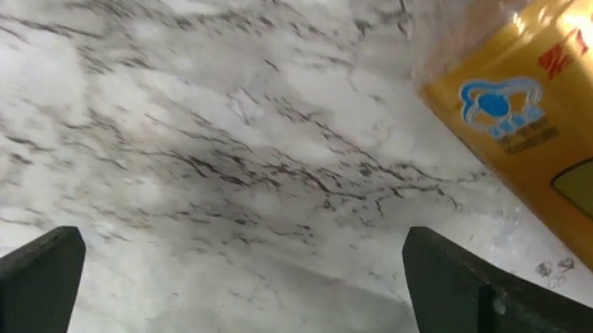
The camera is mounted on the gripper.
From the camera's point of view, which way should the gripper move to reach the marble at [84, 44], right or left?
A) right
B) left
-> B
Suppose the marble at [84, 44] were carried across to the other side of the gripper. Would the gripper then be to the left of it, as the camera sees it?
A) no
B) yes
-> B
